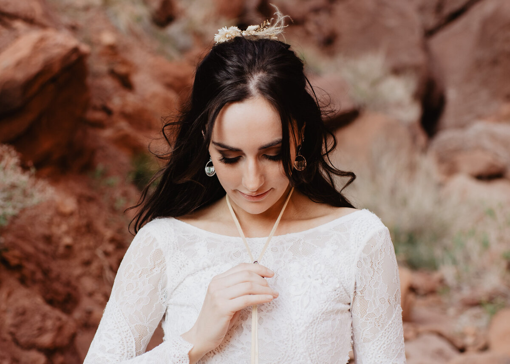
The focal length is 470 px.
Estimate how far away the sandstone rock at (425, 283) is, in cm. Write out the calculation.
Opposite edges: (410, 283), (443, 283)
Physical span ≈ 35.4 cm
Span in pixels = 443 - 410 = 33 px
Distance = focal length × physical span / span in pixels = 470 × 35.4 / 33 = 504.2 cm
